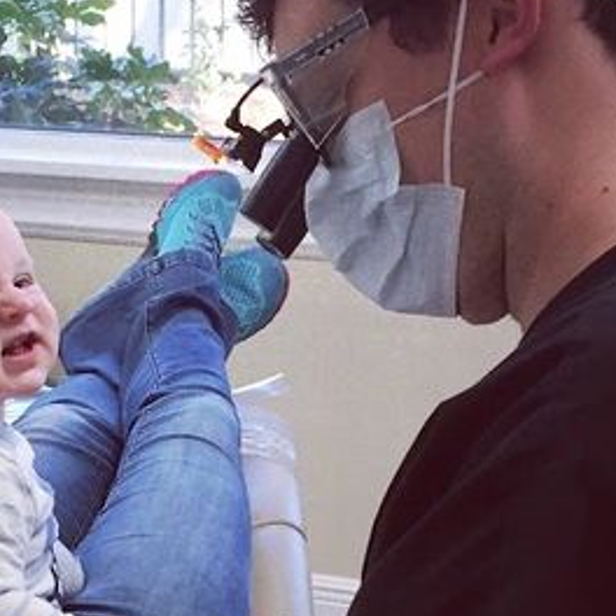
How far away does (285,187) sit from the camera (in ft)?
3.81

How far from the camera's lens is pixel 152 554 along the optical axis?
1.53 m

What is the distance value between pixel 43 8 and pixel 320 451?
3.21 ft

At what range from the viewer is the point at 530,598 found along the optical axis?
0.68 meters

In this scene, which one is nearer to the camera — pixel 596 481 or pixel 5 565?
pixel 596 481

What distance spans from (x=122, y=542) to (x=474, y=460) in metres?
0.87

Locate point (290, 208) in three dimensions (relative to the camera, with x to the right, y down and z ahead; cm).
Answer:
(-1, -8, 120)

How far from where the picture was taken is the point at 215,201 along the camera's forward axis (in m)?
2.13

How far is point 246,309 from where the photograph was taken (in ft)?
6.75

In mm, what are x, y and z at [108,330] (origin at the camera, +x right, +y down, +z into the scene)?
(-254, 28, 1964)

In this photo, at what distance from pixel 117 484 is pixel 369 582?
96 cm

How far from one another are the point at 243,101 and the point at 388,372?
148cm

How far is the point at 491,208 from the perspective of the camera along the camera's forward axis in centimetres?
92

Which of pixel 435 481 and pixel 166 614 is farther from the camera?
pixel 166 614

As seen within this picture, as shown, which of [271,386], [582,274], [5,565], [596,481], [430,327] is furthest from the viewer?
[430,327]

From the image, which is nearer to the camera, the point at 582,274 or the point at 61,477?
the point at 582,274

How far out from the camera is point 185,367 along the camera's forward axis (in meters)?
1.82

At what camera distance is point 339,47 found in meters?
0.98

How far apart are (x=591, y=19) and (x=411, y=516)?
301 millimetres

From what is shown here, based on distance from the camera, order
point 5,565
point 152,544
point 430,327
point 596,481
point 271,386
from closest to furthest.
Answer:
point 596,481 → point 5,565 → point 152,544 → point 271,386 → point 430,327

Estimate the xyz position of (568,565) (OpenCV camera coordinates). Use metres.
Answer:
(0.11, 0.11, 0.68)

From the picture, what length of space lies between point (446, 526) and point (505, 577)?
1.9 inches

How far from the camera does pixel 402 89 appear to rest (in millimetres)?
950
